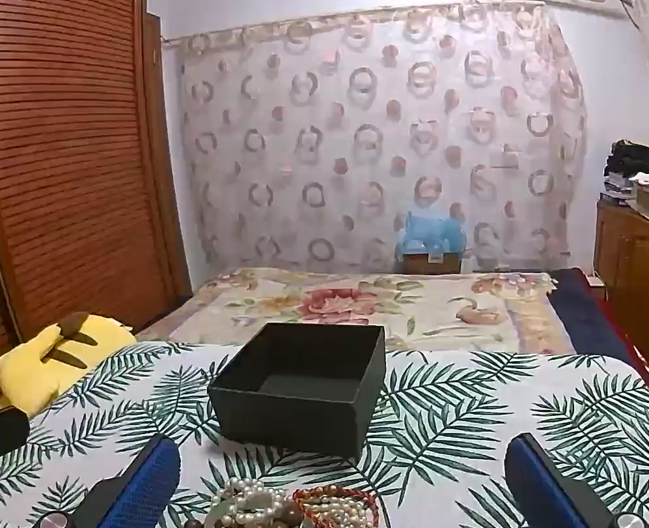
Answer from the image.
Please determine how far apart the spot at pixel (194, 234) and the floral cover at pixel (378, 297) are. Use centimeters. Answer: My estimate is 152.2 centimeters.
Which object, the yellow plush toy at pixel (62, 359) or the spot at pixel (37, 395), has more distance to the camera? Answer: The yellow plush toy at pixel (62, 359) is deeper.
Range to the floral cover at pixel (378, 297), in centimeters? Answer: I'd say 136.1 centimeters.
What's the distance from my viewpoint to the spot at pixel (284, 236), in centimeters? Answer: Estimated at 235.1 centimeters.
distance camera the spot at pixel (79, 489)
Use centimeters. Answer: Somewhere near 26.4 centimeters.
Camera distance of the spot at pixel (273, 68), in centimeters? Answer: Maybe 209.8 centimeters.
